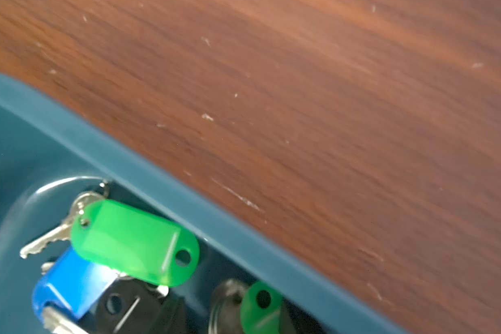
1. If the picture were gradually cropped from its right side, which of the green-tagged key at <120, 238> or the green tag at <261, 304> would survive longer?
the green-tagged key
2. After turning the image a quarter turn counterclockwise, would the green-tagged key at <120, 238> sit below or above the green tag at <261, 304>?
below
